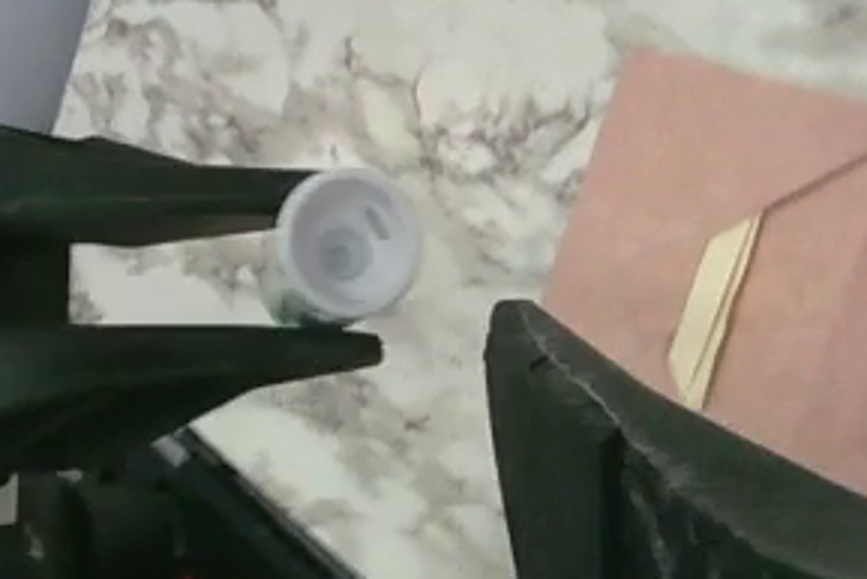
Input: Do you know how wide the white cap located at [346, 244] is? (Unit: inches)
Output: approx. 0.8 in
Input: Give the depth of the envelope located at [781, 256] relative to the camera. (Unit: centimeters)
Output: approx. 39.6 cm
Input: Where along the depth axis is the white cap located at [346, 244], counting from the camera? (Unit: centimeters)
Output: approx. 15.8 cm
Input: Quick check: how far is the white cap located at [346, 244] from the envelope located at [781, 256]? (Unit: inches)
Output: approx. 11.3 in
